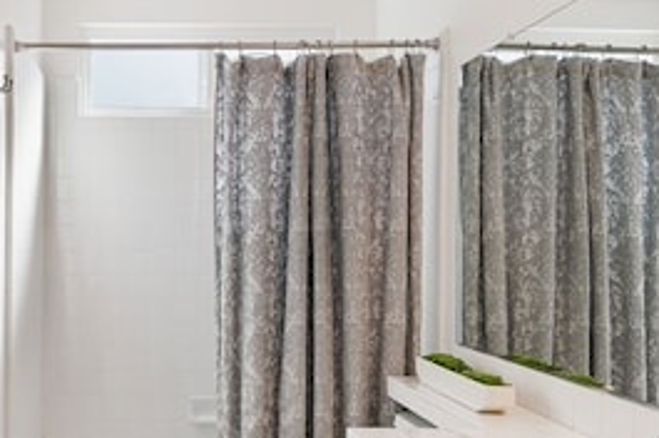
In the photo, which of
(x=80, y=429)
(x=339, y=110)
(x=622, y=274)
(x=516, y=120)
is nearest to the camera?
(x=622, y=274)

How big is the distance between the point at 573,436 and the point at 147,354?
2.01m

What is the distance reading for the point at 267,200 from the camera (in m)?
2.71

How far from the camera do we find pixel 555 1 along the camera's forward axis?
2176 millimetres

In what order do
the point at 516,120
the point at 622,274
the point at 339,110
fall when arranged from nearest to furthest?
the point at 622,274, the point at 516,120, the point at 339,110

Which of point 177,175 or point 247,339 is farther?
point 177,175

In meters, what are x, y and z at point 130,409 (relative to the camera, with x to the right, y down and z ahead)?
(-0.91, 0.87, 3.37)

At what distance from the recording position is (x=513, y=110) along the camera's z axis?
2370 millimetres

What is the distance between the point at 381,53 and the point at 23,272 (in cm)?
173

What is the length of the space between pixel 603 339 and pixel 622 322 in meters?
0.08

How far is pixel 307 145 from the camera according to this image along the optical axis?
2.75m

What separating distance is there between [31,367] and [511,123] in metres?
2.07

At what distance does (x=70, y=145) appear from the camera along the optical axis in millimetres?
3363

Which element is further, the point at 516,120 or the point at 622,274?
the point at 516,120

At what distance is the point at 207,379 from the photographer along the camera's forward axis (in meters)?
3.48

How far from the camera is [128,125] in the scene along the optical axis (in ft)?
11.3

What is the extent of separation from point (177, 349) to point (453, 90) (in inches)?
64.0

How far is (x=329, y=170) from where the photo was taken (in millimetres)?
2795

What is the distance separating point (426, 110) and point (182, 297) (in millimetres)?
1338

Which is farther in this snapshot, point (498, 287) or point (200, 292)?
point (200, 292)

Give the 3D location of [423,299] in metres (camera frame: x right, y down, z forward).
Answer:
(0.32, 0.30, 2.89)

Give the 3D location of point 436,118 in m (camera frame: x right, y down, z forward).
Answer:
(0.35, -0.35, 2.94)

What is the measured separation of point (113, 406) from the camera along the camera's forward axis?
3356mm
